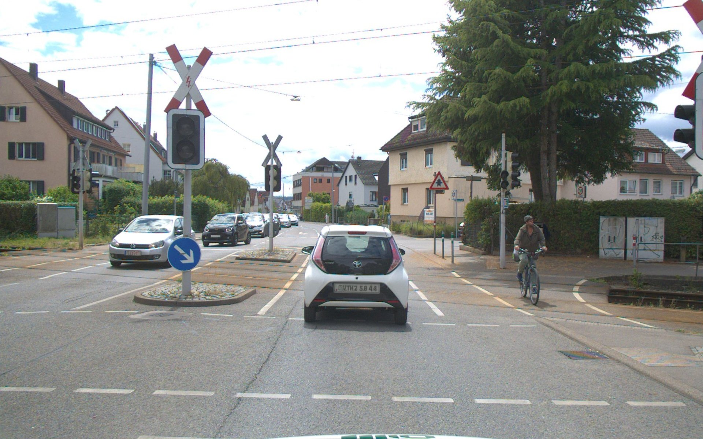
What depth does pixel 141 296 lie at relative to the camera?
1037cm

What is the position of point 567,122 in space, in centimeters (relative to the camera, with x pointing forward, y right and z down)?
(2024, 719, -306)

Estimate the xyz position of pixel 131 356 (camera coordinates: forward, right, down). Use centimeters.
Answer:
(654, -249, 148)

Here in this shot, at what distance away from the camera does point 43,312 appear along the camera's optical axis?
944 cm

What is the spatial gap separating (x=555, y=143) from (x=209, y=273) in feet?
43.0

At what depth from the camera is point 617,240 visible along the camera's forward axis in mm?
19929

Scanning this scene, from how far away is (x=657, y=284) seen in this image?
1619cm

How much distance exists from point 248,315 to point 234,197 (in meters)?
60.2

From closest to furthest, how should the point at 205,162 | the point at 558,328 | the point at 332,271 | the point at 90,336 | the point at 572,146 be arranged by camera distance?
the point at 90,336
the point at 332,271
the point at 558,328
the point at 572,146
the point at 205,162

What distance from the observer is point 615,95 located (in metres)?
18.9

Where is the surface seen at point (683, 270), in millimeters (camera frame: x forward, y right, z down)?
(17163, 9473, 1518)

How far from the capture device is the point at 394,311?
896cm

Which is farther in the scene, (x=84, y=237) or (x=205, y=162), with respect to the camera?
(x=205, y=162)

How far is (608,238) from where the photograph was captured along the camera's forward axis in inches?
789

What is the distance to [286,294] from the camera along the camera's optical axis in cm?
1241

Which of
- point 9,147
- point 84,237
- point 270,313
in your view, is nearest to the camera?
point 270,313

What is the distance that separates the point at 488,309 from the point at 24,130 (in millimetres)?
46264

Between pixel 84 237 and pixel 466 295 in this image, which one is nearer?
pixel 466 295

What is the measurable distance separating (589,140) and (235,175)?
52006mm

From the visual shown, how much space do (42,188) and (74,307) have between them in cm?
4172

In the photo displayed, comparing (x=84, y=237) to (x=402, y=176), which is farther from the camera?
(x=402, y=176)

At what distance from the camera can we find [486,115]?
1878 centimetres

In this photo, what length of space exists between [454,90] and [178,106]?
1332 cm
